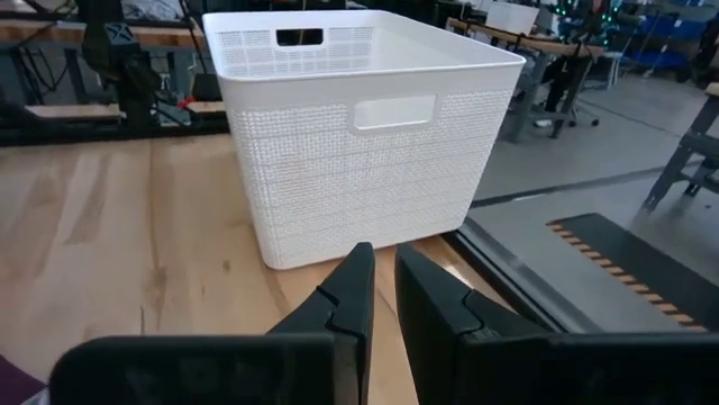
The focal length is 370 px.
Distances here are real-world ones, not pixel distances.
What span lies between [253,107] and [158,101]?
52.2cm

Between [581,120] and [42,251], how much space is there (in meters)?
4.620

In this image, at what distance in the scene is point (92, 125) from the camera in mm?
622

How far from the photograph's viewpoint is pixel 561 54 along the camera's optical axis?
2990 mm

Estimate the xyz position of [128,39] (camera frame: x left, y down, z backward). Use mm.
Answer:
(357, -251, -566)

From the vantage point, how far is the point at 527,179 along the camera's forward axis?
264.2 centimetres

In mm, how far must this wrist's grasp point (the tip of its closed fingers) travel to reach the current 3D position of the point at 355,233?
303

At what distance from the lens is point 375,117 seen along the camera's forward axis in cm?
33.7

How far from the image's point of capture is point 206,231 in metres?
0.452

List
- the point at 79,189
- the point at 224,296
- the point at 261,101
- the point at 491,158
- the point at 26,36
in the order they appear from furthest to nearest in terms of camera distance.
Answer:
1. the point at 491,158
2. the point at 26,36
3. the point at 79,189
4. the point at 224,296
5. the point at 261,101

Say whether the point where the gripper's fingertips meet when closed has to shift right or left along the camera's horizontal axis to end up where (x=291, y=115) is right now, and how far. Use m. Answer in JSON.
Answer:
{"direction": "left", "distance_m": 0.064}

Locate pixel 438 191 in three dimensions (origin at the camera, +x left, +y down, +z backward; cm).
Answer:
(-9.4, -1.1, -42.2)

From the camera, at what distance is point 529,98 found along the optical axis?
3.212 meters

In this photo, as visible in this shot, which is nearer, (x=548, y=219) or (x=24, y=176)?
(x=24, y=176)

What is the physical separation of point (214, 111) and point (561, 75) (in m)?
3.367

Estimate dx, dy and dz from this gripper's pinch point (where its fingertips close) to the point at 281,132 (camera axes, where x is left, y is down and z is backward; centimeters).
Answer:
(7.4, -7.6, -19.6)

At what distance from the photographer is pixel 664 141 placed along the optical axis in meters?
3.712

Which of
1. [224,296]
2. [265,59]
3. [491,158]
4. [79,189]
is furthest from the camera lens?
[491,158]

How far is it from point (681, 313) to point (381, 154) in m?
2.001

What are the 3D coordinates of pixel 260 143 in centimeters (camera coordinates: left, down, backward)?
(8.1, -4.8, -30.5)

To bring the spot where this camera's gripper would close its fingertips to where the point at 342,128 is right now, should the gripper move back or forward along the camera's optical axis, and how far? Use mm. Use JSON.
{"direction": "forward", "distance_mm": 214}

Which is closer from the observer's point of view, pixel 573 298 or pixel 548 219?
pixel 573 298

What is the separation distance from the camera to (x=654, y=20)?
198.64 inches

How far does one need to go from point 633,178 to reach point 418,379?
3520 mm

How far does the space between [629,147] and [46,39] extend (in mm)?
4296

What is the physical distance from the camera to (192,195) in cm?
51.5
